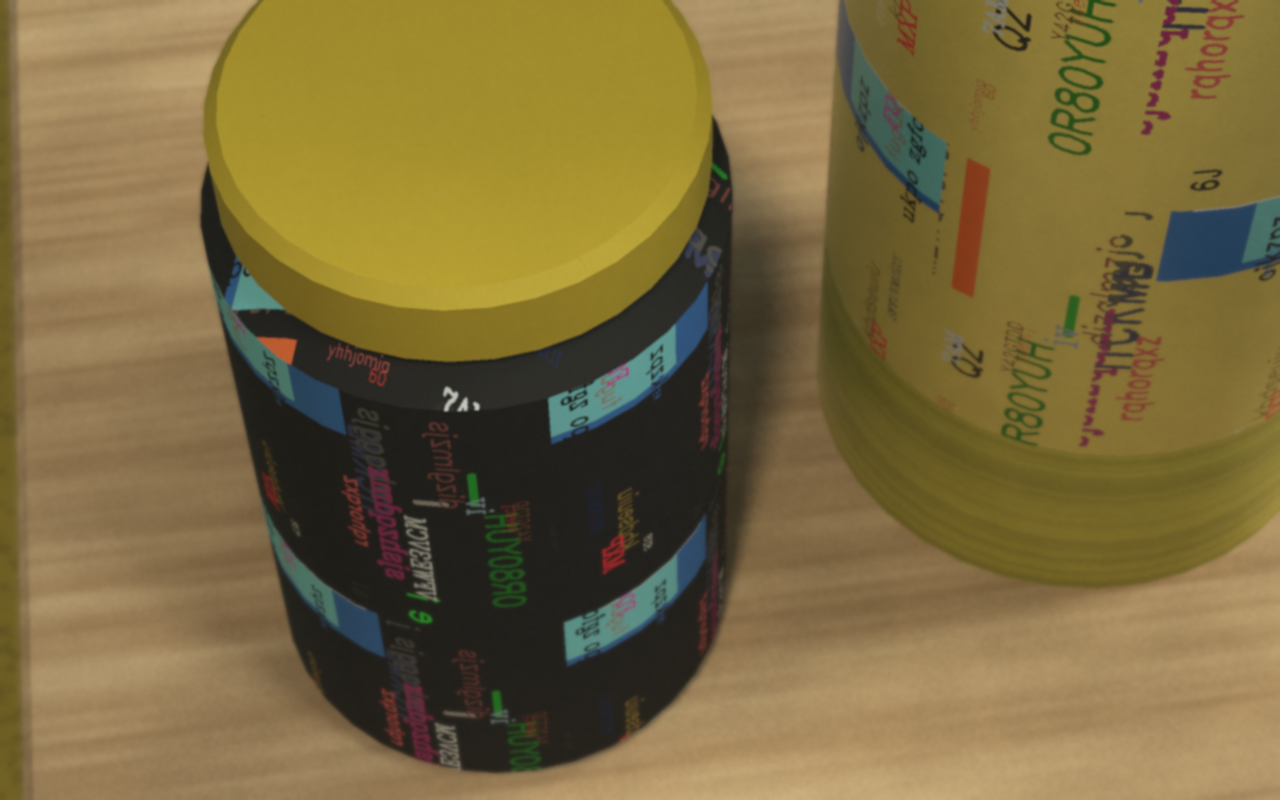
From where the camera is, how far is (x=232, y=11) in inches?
21.96

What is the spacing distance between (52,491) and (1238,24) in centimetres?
22.6

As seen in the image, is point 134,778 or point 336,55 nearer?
point 336,55

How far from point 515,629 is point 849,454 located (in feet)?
0.304

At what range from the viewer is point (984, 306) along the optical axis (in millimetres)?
429

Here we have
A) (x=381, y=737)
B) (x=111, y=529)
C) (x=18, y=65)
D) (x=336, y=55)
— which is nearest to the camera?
(x=336, y=55)

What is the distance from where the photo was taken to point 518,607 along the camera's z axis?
0.417 meters

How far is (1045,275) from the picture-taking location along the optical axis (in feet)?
1.366

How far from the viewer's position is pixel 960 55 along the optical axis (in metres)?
0.391

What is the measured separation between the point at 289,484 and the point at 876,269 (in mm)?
98

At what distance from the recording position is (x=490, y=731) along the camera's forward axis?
1.466 ft

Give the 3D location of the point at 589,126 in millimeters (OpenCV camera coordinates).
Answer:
(-7, -35, 376)

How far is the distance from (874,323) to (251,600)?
0.114 m

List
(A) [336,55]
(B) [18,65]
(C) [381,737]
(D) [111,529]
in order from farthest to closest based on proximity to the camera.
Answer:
(B) [18,65]
(D) [111,529]
(C) [381,737]
(A) [336,55]

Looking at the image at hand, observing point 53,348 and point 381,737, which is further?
point 53,348

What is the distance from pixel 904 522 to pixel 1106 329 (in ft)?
0.251

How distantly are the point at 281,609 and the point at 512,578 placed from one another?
0.276 feet

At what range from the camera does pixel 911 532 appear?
489 millimetres

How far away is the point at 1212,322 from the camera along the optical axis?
0.423 meters

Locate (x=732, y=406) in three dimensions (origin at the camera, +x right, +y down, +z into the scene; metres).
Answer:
(0.016, 0.001, 0.504)

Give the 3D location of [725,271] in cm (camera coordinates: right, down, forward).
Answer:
(1.2, -1.7, 39.6)

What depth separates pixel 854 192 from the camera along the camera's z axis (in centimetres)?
44.2

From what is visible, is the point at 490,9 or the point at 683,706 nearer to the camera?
the point at 490,9
